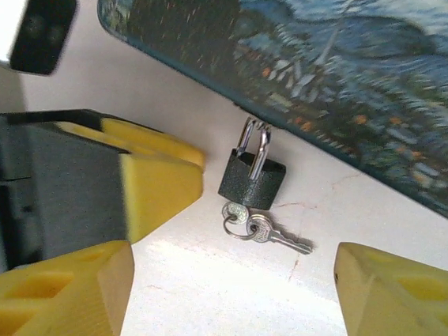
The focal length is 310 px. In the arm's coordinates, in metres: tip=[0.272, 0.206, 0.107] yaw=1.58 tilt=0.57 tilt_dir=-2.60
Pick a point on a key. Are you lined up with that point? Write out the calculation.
Key: at (284, 240)
Going straight down, the gripper lands at: (283, 205)
Offset right in the image ≈ 0.000 m
Offset up in the image ≈ -0.021 m
Image right, in the arm's axes = (cos(yaw), sin(yaw)) = (cos(1.58), sin(1.58)) = (-0.009, 1.000)
Image up, in the arm's axes = (-sin(yaw), cos(yaw)) = (-1.000, -0.009)
Move = offset right × image right + offset up × image up = 0.000 × (-0.009, 1.000) + (-0.021) × (-1.000, -0.009) = (0.021, 0.000) m
Goal = tip + move = (0.272, 0.206) + (0.021, 0.000) = (0.293, 0.206) m
Length of the move = √(0.021² + 0.000²) = 0.021 m
Lined up (within 0.02 m)? 0.021 ≥ 0.02, so no
